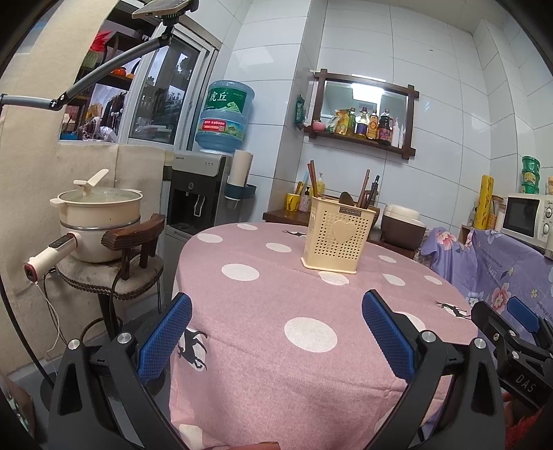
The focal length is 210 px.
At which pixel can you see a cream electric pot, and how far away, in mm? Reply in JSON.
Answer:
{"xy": [99, 222], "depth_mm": 378}

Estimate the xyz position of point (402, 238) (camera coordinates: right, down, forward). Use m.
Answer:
(0.570, 0.028, 0.846)

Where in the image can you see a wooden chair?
(135,249)

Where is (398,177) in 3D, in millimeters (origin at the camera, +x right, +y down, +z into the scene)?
(804, -362, 1211)

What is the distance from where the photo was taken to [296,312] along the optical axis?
29.0 centimetres

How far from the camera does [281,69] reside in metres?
0.971

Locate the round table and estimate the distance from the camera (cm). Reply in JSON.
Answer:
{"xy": [263, 312], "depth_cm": 27.8}

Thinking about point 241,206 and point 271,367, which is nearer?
point 271,367

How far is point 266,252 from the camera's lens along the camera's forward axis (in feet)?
1.678

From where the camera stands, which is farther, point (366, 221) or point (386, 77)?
point (386, 77)

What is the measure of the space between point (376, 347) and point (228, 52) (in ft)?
5.415

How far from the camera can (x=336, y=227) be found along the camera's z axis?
43.9cm

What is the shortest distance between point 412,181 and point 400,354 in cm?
145.7

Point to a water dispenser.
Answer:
(204, 194)

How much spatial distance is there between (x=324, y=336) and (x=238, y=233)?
44.4 centimetres

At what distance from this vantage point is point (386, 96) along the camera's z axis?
112.0 centimetres

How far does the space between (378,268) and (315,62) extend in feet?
4.910

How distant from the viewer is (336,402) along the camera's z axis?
0.497 ft

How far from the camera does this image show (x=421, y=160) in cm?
112.6

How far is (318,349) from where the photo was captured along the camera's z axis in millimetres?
219

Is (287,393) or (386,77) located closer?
(287,393)

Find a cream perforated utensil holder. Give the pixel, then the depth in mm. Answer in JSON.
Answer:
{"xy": [339, 238], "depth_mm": 447}
